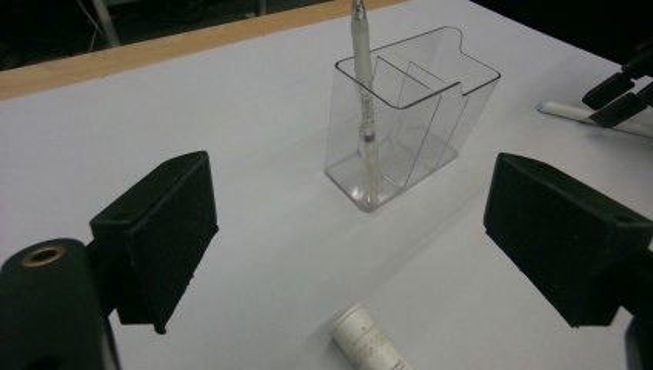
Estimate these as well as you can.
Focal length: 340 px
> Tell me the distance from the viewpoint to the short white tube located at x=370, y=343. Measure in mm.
183 mm
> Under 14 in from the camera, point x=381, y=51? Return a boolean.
true
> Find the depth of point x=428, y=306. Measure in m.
0.222 m
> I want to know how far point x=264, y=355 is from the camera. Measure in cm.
19.5 cm
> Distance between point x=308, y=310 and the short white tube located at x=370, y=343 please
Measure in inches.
1.9 in
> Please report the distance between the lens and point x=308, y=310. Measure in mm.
215 mm
